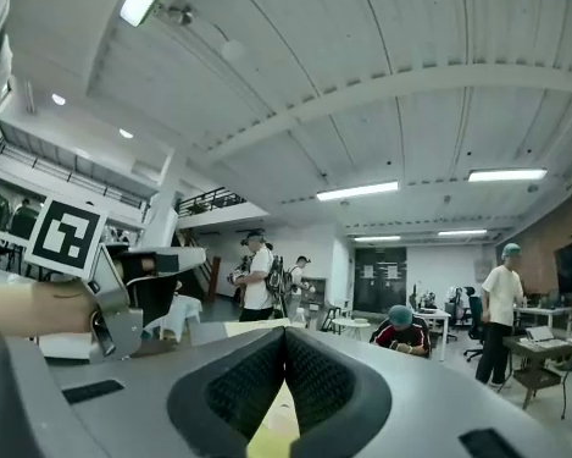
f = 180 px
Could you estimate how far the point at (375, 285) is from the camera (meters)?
5.077 meters.
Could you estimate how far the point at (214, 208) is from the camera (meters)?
6.257 meters.
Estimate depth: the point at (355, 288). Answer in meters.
5.286 meters.
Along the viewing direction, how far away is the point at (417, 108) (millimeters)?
1514 millimeters.
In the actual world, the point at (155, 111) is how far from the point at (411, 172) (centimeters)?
377.0 centimeters.
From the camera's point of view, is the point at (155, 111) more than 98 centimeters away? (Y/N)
Y.
